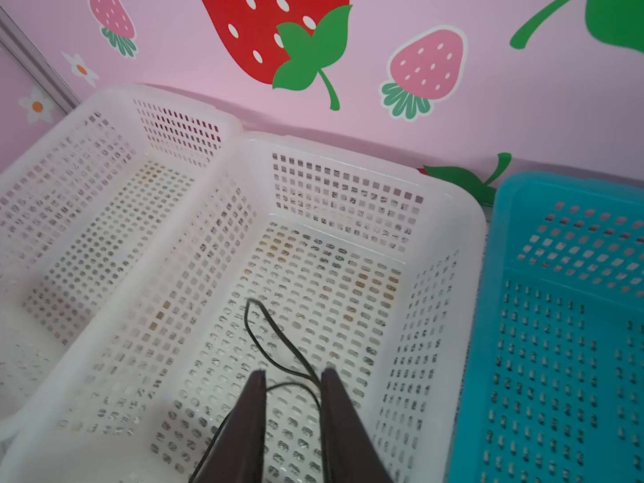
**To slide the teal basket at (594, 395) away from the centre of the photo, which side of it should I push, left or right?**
left

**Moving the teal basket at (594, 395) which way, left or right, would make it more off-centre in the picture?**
right

